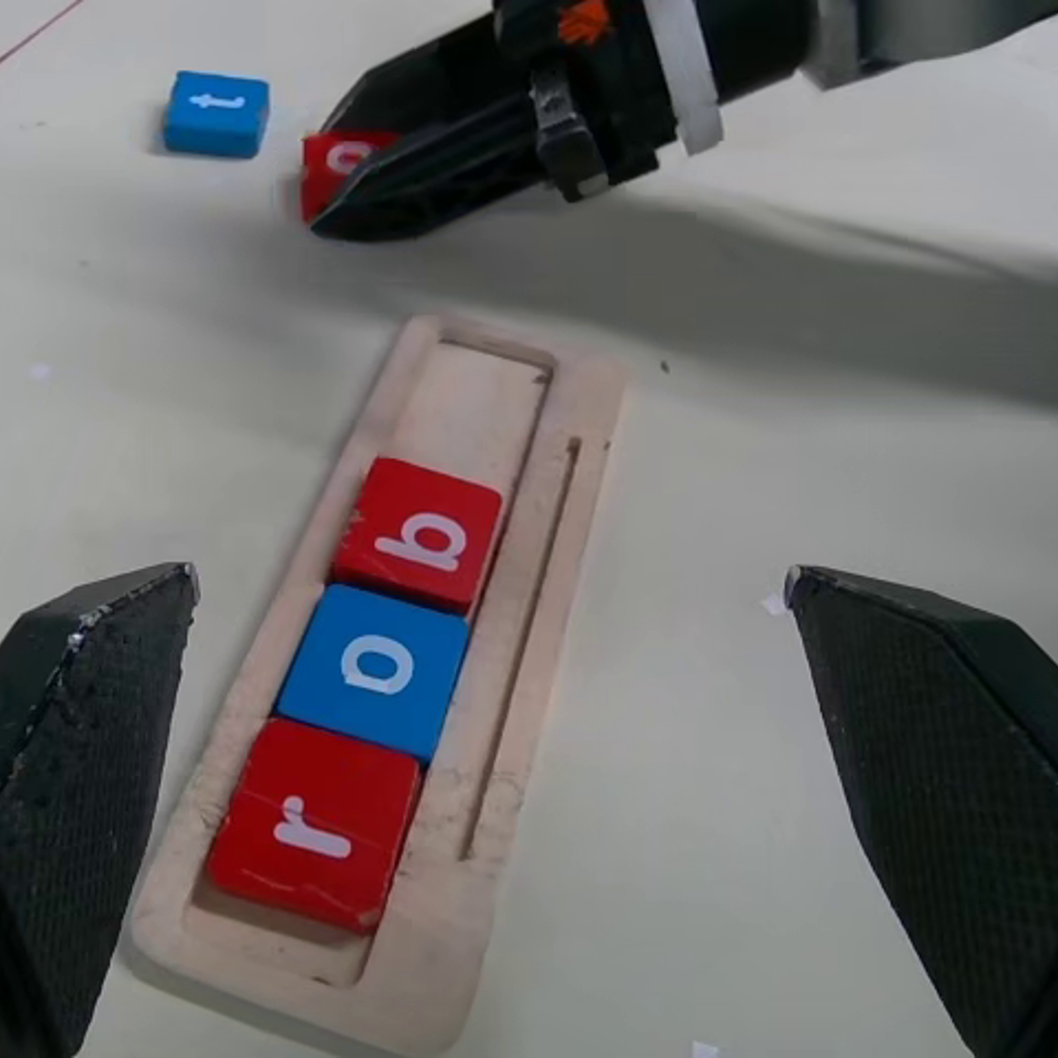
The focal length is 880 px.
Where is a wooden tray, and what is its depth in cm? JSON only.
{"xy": [560, 452], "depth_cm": 21.1}
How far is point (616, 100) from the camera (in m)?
0.214
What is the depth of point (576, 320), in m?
0.240
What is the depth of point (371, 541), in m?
0.186
